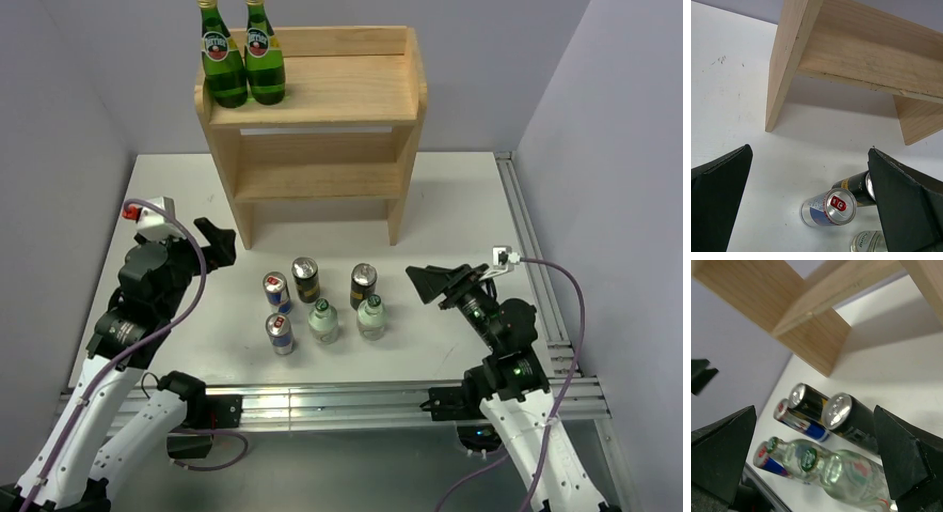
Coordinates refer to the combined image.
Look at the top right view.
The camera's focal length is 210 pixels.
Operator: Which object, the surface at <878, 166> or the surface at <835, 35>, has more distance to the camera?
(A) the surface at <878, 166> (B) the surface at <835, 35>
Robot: B
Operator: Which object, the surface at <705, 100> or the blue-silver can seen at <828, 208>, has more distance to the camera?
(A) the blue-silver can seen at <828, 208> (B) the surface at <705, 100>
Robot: B
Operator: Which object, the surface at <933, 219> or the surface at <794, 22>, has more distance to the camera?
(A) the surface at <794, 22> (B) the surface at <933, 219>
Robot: A
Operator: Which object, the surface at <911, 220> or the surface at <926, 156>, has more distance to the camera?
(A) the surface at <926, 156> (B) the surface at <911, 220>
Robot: A
